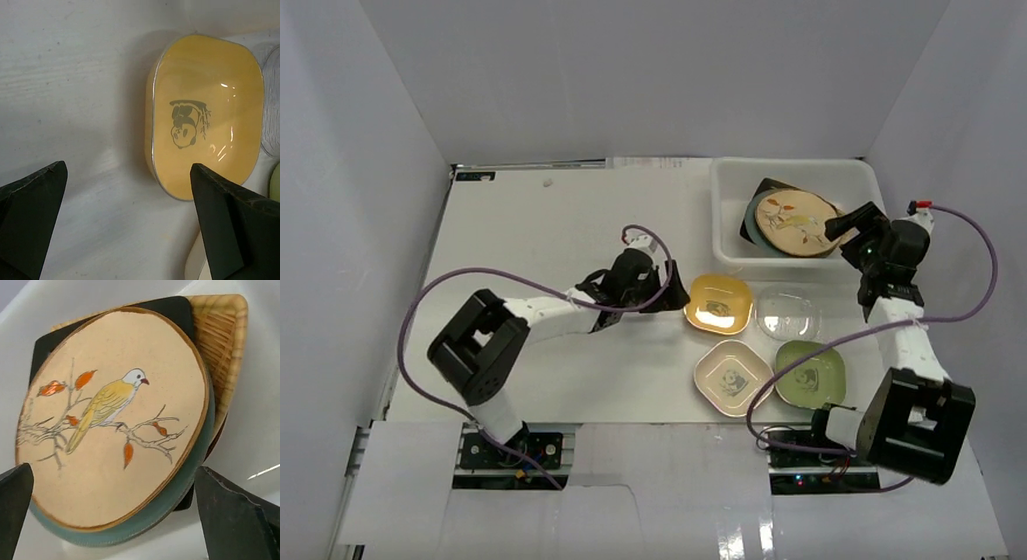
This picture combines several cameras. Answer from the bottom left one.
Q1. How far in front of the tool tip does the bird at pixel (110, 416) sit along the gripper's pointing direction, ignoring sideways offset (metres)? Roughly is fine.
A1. Still 0.11 metres.

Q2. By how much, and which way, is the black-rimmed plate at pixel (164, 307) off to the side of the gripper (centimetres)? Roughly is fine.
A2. 4 centimetres to the right, roughly.

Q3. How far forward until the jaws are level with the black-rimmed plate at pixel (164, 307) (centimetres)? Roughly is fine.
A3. Approx. 19 centimetres.

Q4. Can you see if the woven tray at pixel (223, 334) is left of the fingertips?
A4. No

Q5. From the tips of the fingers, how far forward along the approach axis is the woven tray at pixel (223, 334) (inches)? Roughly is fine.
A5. Estimated 6 inches.

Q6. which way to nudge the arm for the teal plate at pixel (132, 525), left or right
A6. Right, no doubt.

